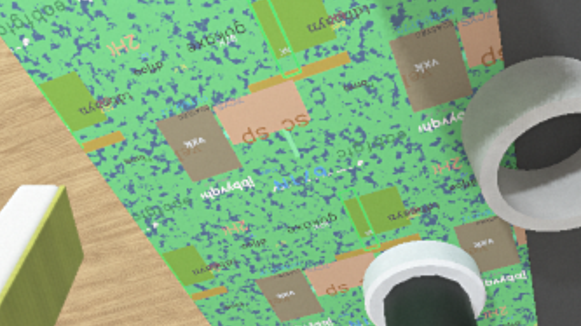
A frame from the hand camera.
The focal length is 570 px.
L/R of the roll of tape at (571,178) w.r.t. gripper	right
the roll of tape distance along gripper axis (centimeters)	21.4
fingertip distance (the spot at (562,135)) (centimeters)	31.4
